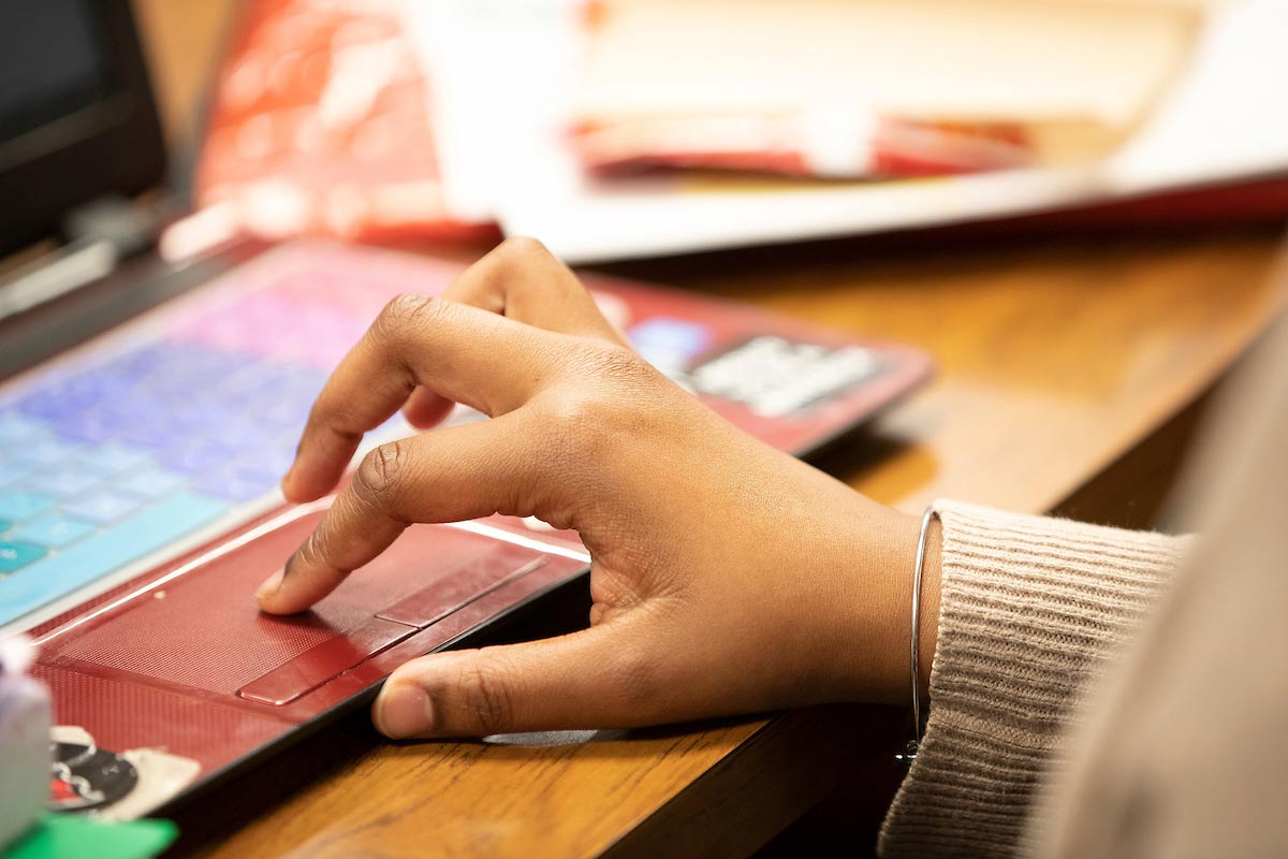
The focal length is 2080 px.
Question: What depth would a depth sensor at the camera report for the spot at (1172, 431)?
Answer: approximately 64.9cm

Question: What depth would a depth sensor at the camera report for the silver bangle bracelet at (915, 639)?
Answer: approximately 48.8cm

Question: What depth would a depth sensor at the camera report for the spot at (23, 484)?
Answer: approximately 55.0cm

